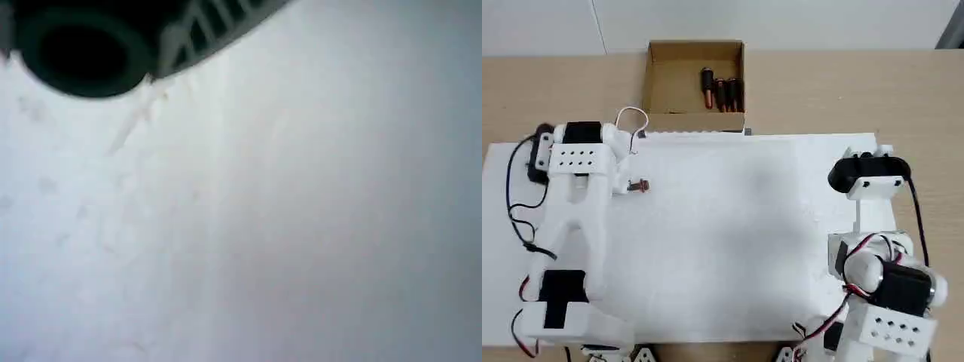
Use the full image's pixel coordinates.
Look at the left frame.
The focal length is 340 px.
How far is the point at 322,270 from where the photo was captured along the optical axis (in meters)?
0.24

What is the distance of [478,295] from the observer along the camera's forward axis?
9.74 inches
